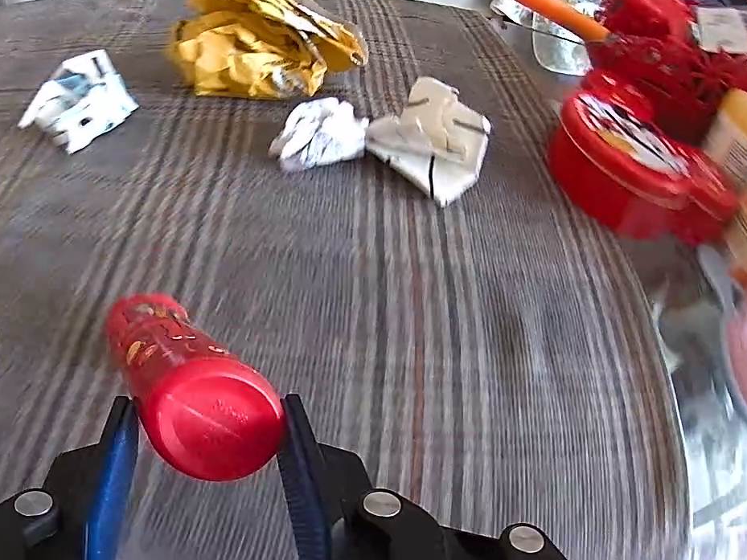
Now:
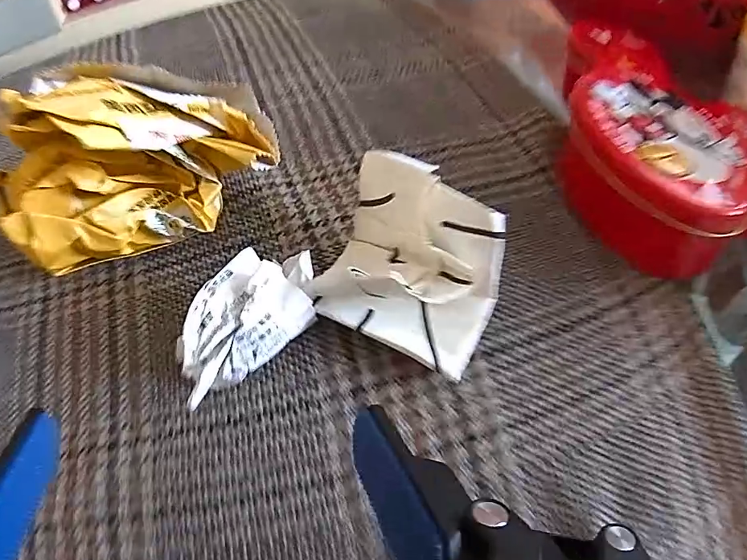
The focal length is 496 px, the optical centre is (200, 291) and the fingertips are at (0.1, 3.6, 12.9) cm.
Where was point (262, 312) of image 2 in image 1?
[332, 130]
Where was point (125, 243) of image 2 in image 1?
[254, 83]
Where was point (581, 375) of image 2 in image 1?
[528, 243]
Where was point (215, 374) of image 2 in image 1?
[297, 147]
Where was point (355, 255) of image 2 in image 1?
[397, 120]
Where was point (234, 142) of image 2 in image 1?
[342, 43]
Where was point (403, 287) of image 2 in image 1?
[420, 137]
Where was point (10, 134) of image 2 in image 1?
out of view
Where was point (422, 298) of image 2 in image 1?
[432, 152]
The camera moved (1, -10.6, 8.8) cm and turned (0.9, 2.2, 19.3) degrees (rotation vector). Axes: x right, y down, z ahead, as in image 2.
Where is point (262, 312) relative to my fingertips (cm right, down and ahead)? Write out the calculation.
Same point in image 1: (332, 130)
Lens distortion: too large to triangulate
Estimated depth ≈ 15.7 cm
Right of the camera = (x - centre x) · depth / focal length = (262 - 200) · 15.7 / 496 = 2.0 cm
Down from the camera = (y - centre y) · depth / focal length = (312 - 291) · 15.7 / 496 = 0.7 cm
Offset = (right, down, depth) - fingertips = (2.0, 0.7, 15.7) - (0.1, 3.6, 12.9) = (1.9, -2.9, 2.8) cm
Would closing now pinch that exact spot? no
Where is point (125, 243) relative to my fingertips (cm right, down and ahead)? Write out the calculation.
Same point in image 1: (254, 83)
Lens distortion: too large to triangulate
Estimated depth ≈ 19.6 cm
Right of the camera = (x - centre x) · depth / focal length = (125 - 200) · 19.6 / 496 = -3.0 cm
Down from the camera = (y - centre y) · depth / focal length = (243 - 291) · 19.6 / 496 = -1.9 cm
Offset = (right, down, depth) - fingertips = (-3.0, -1.9, 19.6) - (0.1, 3.6, 12.9) = (-3.1, -5.5, 6.7) cm
Would closing now pinch that exact spot? no
